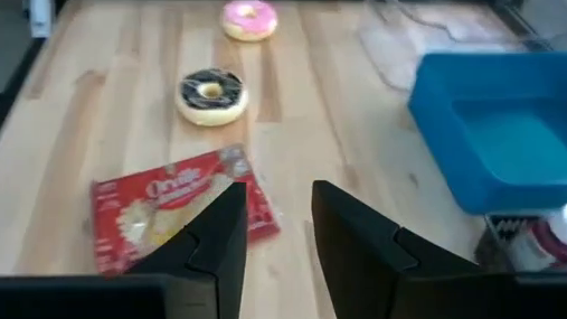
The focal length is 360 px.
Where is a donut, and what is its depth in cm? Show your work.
Pixel: (211, 93)
Endpoints: (176, 97), (247, 97)
Size in pixels = 247 - 176 = 71 px
Physical size: about 8.1 cm
Distance = focal length * physical size / size in pixels = 360 * 8.1 / 71 = 41.1 cm
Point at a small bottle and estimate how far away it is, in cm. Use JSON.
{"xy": [559, 237], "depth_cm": 25.4}
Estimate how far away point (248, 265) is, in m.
0.317
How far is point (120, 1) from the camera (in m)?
0.581
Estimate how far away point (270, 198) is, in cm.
36.2
